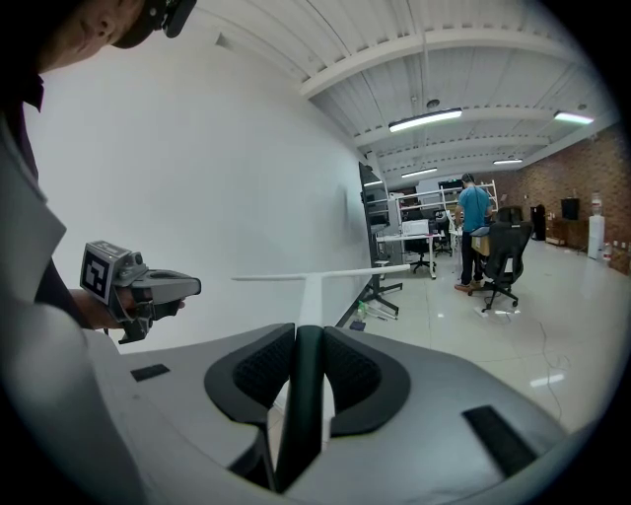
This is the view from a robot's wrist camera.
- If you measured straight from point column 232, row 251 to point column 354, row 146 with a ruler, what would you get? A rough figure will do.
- 10 feet
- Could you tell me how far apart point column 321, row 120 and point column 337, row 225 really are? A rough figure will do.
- It's about 5 feet.
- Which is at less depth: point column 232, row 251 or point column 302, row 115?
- Closer: point column 232, row 251
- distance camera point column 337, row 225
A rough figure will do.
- Roughly 5 feet from the viewpoint.
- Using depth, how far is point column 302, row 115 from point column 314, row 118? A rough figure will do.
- It comes to 1 foot.
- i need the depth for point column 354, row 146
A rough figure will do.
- 8 feet, roughly.
